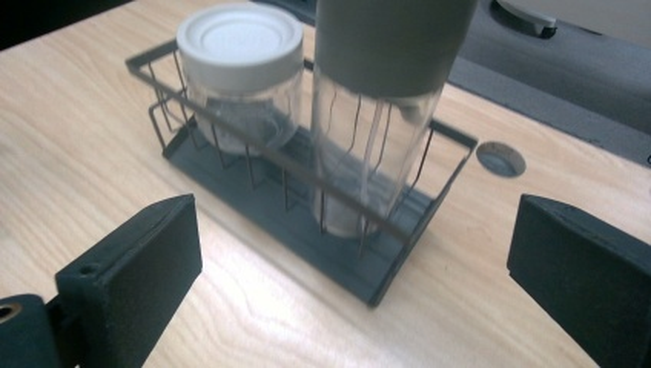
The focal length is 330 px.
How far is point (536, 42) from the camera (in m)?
1.601
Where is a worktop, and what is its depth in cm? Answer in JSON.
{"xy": [501, 160], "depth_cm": 34.6}
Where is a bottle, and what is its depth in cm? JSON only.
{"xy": [384, 100], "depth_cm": 14.6}
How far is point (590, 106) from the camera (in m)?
1.327
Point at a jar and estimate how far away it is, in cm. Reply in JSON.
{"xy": [241, 72], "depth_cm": 19.5}
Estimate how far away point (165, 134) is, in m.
0.329
